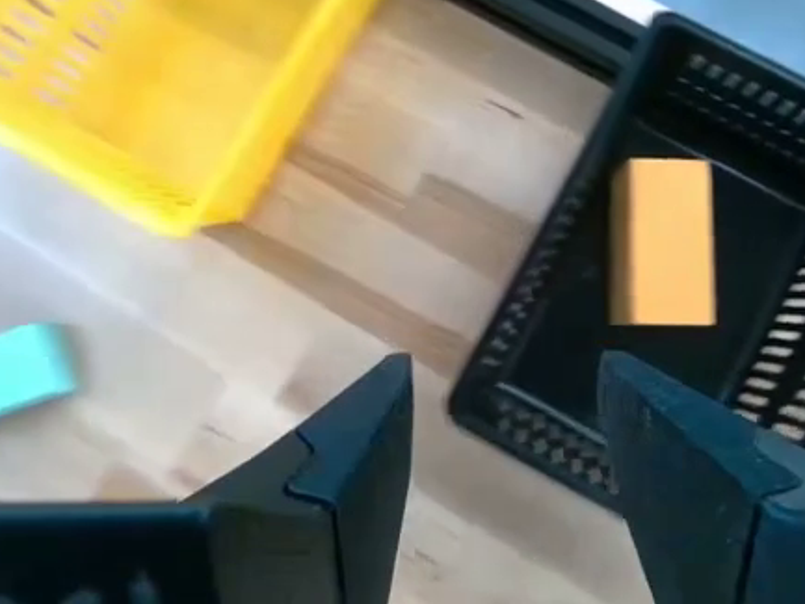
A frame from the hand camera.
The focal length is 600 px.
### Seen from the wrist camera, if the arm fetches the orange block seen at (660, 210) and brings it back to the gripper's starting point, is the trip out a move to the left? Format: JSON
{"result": "no"}

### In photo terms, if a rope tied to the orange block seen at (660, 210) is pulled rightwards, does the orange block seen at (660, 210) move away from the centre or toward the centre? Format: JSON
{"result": "away from the centre"}

